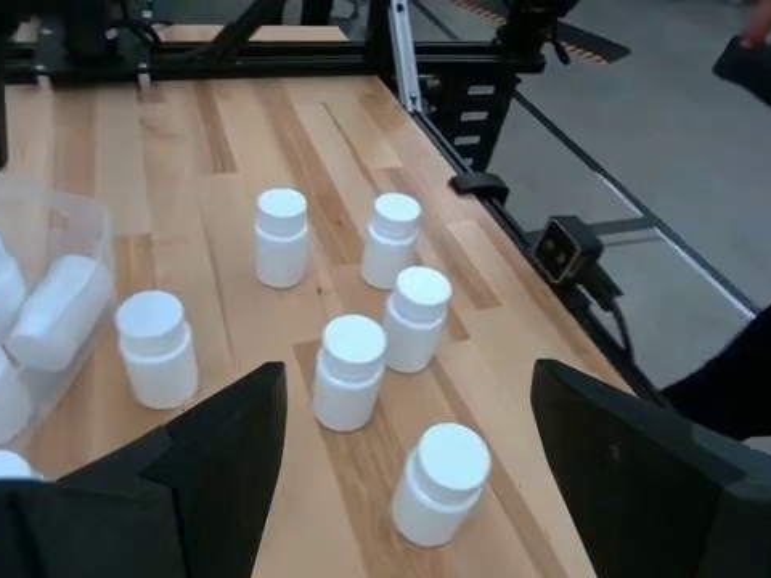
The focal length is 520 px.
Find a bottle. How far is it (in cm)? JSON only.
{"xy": [445, 476], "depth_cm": 24.4}
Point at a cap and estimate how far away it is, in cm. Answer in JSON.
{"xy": [280, 201], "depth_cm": 37.9}
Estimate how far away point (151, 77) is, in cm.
64.3
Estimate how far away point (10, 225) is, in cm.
42.6
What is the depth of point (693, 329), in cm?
173.3
